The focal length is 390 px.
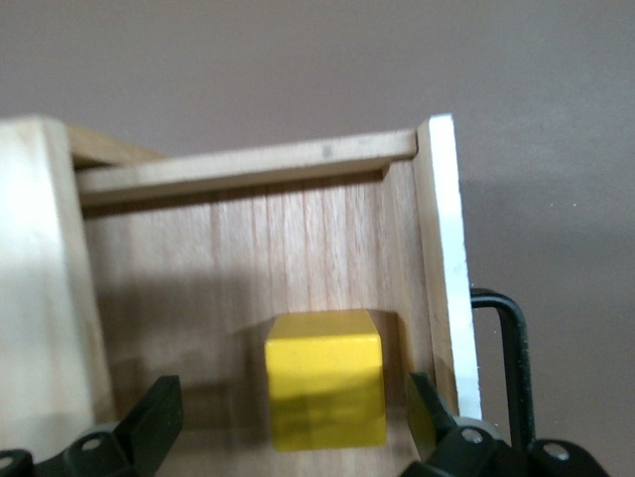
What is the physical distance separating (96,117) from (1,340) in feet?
0.886

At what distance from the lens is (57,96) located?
0.343m

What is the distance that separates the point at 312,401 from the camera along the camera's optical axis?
0.504 feet

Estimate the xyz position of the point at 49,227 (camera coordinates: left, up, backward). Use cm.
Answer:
(9.2, 0.4, -12.9)

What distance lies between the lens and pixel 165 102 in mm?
336

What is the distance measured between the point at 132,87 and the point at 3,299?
26.4 centimetres

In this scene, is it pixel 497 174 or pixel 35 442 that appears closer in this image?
pixel 35 442

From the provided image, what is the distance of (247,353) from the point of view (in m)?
0.210

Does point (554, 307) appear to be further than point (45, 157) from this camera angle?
Yes

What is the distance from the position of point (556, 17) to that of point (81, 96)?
0.410 meters

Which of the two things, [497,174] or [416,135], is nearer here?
[416,135]

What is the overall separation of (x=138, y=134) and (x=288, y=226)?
21.4 cm

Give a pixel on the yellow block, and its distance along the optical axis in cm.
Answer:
(325, 391), 15.3 cm

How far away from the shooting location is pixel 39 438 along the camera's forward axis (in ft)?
0.430

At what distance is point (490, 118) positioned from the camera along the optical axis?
12.44 inches

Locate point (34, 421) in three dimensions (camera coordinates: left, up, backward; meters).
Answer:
(0.098, -0.063, -0.131)

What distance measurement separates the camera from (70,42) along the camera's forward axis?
13.35 inches

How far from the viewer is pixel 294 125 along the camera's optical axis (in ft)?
1.078
